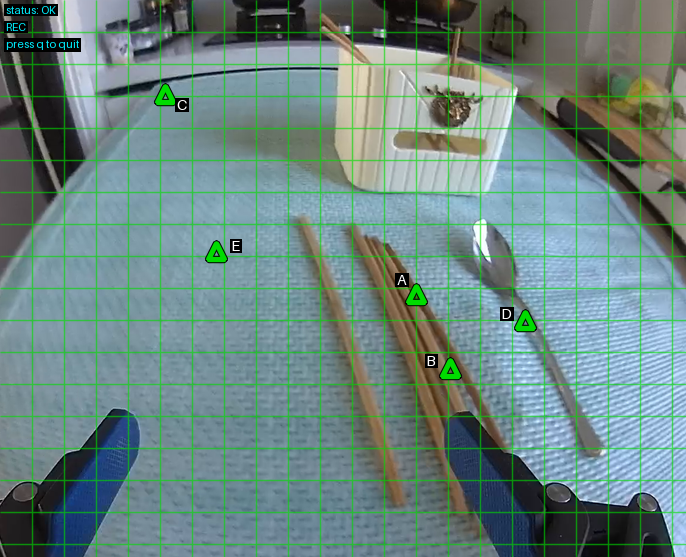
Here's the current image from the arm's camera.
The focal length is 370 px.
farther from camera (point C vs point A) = point C
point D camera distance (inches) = 10.0
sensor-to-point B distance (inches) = 8.6
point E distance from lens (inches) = 10.8
